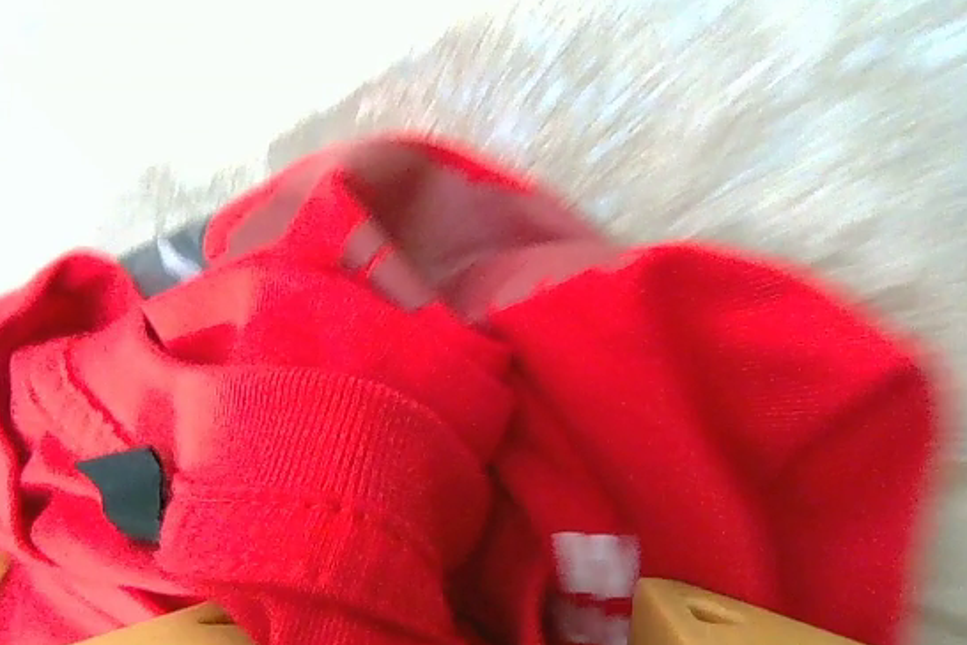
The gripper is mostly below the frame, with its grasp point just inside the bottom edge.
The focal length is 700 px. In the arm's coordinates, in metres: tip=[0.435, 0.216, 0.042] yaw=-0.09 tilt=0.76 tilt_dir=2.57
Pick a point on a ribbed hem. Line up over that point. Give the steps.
Ribbed hem: at (330, 456)
Where the gripper would land: (472, 614)
Gap right in the picture ≈ -0.001 m
Gap up in the picture ≈ 0.027 m
Picture right, in the arm's axes = (cos(yaw), sin(yaw)) = (cos(-0.09), sin(-0.09)) = (0.996, -0.090)
Picture up, in the arm's axes = (-sin(yaw), cos(yaw)) = (0.090, 0.996)
Move = gap right * picture right + gap up * picture up = -0.001 * (0.996, -0.090) + 0.027 * (0.090, 0.996) = (0.001, 0.027) m
Goal = tip + move = (0.435, 0.216) + (0.001, 0.027) = (0.436, 0.243) m
Distance to move = sqrt(0.001^2 + 0.027^2) = 0.027 m
Lined up before moving (within 0.02 m)? 0.027 >= 0.02, so no
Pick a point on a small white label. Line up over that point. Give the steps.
Small white label: at (592, 589)
Where the gripper would land: (472, 614)
Gap right in the picture ≈ 0.014 m
Gap up in the picture ≈ 0.005 m
Picture right, in the arm's axes = (cos(yaw), sin(yaw)) = (cos(-0.09), sin(-0.09)) = (0.996, -0.090)
Picture up, in the arm's axes = (-sin(yaw), cos(yaw)) = (0.090, 0.996)
Move = gap right * picture right + gap up * picture up = 0.014 * (0.996, -0.090) + 0.005 * (0.090, 0.996) = (0.014, 0.004) m
Goal = tip + move = (0.435, 0.216) + (0.014, 0.004) = (0.449, 0.220) m
Distance to move = sqrt(0.014^2 + 0.004^2) = 0.015 m
Lined up before moving (within 0.02 m)? 0.015 < 0.02, so yes
